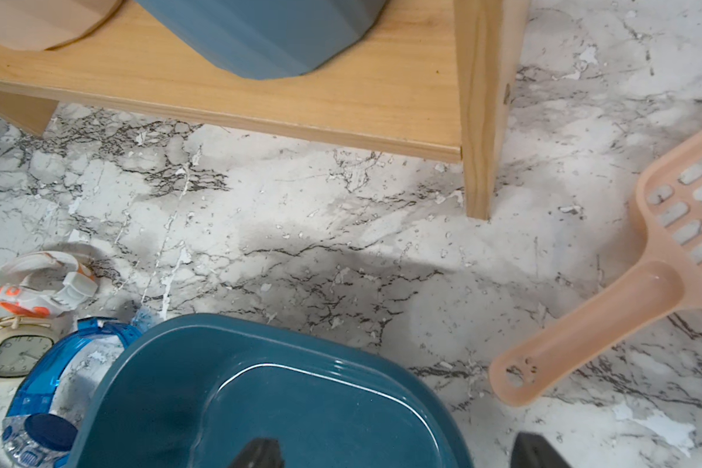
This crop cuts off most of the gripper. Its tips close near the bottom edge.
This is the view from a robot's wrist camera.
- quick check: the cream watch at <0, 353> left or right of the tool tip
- Left.
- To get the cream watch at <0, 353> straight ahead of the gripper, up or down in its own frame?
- Down.
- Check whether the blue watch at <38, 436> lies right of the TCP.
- No.
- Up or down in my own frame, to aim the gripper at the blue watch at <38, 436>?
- Down.
